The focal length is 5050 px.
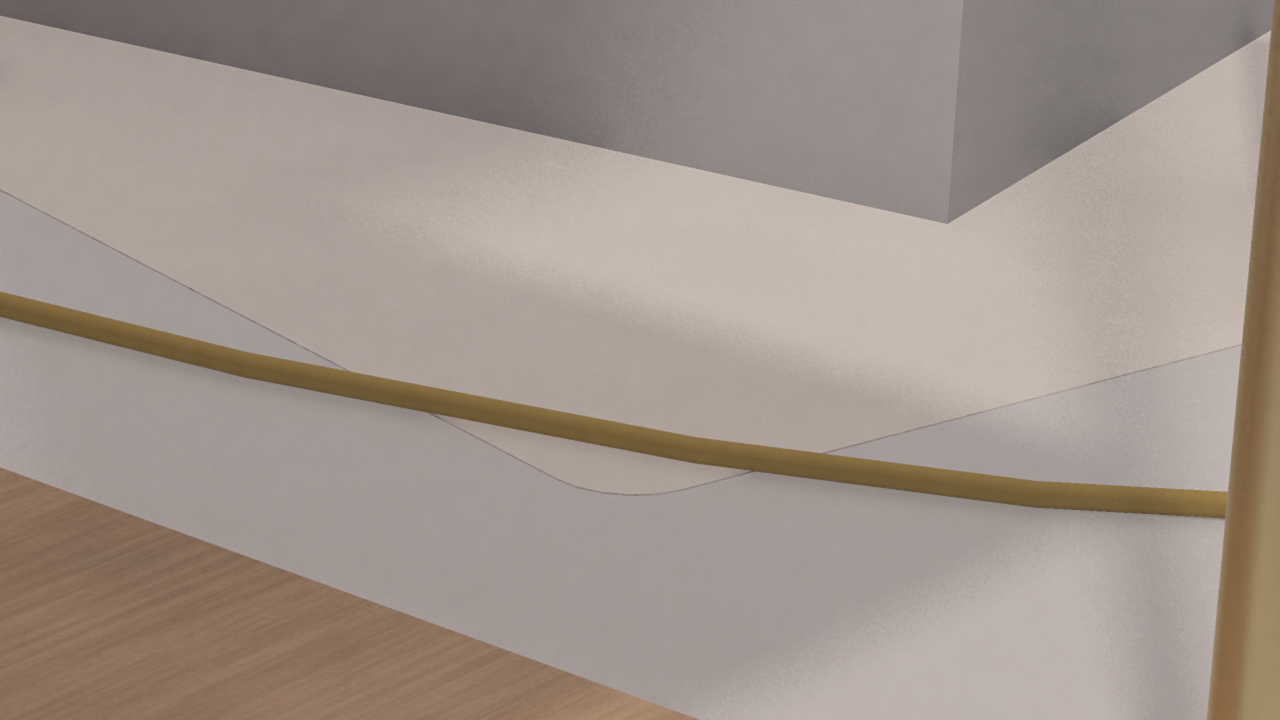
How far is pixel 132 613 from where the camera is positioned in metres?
0.597

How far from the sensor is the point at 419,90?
835 mm

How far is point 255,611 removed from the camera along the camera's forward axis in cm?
59.9

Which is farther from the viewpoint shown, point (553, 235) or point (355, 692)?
point (553, 235)

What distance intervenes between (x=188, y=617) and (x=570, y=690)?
48 mm

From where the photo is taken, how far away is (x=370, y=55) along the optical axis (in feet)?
2.750

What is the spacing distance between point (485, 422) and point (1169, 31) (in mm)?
202

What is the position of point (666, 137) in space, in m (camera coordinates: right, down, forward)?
(0.004, -0.036, 0.814)

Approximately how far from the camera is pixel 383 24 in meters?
0.835

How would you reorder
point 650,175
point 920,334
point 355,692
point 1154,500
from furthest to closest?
1. point 650,175
2. point 920,334
3. point 1154,500
4. point 355,692

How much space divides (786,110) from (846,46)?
16 mm

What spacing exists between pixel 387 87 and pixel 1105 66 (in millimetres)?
119

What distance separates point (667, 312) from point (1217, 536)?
0.107 meters

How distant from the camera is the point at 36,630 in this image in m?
0.591

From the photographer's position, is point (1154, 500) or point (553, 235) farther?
point (553, 235)

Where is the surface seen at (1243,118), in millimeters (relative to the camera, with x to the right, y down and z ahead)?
(102, -41, 852)

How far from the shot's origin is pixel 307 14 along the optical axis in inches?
33.16

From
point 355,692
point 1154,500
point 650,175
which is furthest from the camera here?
point 650,175

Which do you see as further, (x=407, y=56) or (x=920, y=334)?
(x=407, y=56)

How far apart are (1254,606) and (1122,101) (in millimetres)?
335

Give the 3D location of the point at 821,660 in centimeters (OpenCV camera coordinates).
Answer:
(2.3, 3.8, 63.3)

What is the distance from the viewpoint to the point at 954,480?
0.684 metres

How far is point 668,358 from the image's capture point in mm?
731
